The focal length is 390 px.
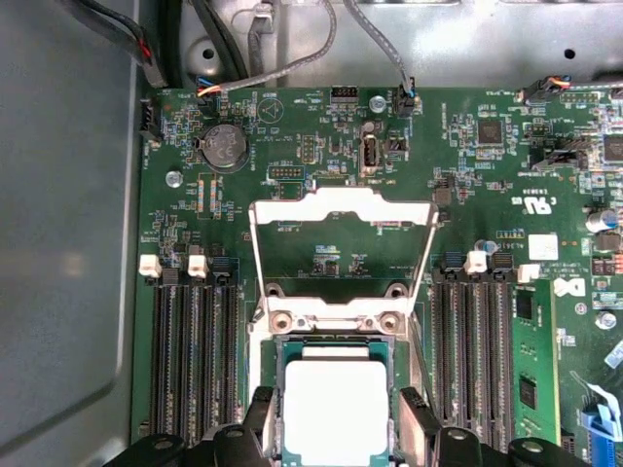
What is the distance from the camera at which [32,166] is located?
0.380 ft

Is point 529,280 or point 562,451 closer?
point 562,451

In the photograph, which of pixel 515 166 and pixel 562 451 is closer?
pixel 562 451

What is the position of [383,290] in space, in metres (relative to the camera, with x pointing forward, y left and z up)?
(0.173, -0.032, -0.023)

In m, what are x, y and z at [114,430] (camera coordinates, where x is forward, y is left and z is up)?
(0.160, 0.083, -0.081)

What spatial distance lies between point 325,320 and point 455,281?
0.057 m

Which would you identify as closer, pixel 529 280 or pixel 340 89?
pixel 529 280

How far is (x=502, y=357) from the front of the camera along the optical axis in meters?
0.165

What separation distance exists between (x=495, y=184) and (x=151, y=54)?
0.164 metres

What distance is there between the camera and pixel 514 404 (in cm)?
16.2

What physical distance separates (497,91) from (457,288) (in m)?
0.094

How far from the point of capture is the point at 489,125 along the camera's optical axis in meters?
0.177

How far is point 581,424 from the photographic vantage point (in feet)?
0.548

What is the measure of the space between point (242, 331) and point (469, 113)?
14.4 cm

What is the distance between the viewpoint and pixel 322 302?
16.4 cm

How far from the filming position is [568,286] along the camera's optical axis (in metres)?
0.171

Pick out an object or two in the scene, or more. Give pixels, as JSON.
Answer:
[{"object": "cpu cover", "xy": [341, 206]}]

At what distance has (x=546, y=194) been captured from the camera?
0.175 m
